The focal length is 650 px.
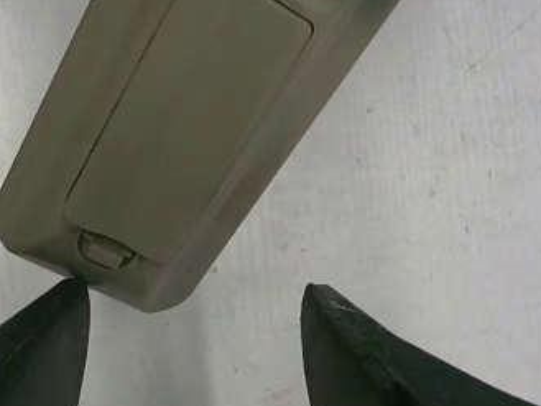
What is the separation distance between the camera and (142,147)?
0.391 feet

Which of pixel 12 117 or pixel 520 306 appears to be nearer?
pixel 12 117

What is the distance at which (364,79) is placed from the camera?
24.7 centimetres

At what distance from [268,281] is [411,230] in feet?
0.192

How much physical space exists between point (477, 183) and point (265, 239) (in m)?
0.086

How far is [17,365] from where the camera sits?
0.092 m

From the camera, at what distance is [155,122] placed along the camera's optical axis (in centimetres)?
11.7

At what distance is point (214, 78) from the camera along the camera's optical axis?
11.4cm

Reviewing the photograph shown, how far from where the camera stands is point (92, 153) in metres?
0.120

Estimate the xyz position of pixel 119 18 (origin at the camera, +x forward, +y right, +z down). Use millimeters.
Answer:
(112, -27, -32)

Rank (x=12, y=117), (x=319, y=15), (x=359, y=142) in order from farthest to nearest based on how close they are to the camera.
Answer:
1. (x=359, y=142)
2. (x=12, y=117)
3. (x=319, y=15)

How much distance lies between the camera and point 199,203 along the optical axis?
125mm

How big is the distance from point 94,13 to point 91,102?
1.6 cm

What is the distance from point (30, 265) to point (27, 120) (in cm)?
5.0

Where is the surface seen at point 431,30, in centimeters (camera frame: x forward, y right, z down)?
(25.5, 6.1, -6.6)

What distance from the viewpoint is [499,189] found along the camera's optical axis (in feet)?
0.854

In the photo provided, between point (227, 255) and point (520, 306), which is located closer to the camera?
point (227, 255)

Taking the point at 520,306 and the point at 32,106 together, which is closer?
the point at 32,106

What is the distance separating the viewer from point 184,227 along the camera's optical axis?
0.415 feet

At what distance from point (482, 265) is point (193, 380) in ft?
0.391

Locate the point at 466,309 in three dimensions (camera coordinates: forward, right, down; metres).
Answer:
(0.256, 0.074, 0.041)

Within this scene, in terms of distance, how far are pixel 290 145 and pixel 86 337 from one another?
68 mm

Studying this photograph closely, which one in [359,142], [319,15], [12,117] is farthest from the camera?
[359,142]
